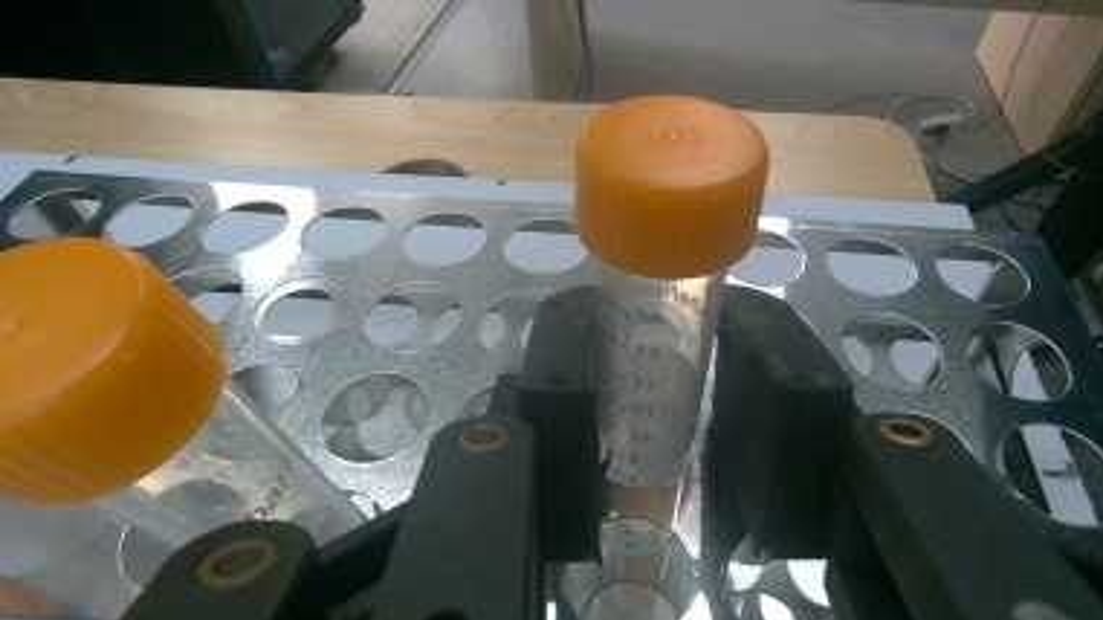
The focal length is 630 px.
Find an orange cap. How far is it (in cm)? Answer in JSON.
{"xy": [114, 352], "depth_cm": 4.8}
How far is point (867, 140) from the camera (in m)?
0.33
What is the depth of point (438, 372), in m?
0.12
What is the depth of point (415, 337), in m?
0.12
